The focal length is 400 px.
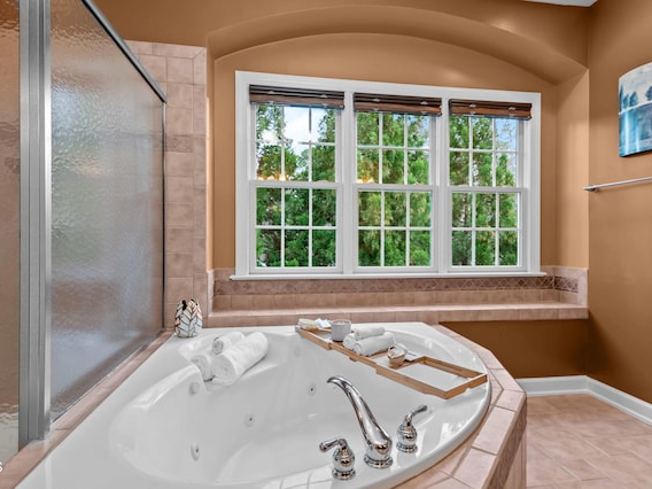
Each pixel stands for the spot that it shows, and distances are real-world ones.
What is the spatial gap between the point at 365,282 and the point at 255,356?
1206mm

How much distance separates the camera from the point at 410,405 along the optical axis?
178 centimetres

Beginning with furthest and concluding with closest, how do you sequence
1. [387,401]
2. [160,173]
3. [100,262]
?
[160,173] > [387,401] > [100,262]

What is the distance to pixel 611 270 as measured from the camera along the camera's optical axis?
270cm

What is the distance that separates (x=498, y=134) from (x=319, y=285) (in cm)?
190

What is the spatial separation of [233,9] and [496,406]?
262cm

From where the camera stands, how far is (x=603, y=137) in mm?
2769

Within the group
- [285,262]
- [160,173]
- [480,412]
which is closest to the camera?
[480,412]

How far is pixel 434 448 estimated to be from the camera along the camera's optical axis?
3.33ft

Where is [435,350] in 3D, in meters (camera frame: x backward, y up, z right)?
(-2.03, -0.54, 0.56)

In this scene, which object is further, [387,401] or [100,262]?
[387,401]

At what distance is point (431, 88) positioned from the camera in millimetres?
3033

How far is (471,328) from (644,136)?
158 cm

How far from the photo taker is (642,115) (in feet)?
7.91

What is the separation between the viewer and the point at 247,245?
9.43ft

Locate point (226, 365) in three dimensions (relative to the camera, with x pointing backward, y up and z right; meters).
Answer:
(-1.78, -0.53, -0.43)

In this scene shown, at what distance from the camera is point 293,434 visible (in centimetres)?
195

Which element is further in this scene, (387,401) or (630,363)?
(630,363)

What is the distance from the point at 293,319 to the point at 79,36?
5.85 ft

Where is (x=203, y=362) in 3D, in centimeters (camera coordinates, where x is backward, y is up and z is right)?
(-176, -51, -53)

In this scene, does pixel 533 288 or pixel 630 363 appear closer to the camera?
pixel 630 363

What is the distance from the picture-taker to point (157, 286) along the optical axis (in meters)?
2.32

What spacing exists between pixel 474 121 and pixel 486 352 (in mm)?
2032
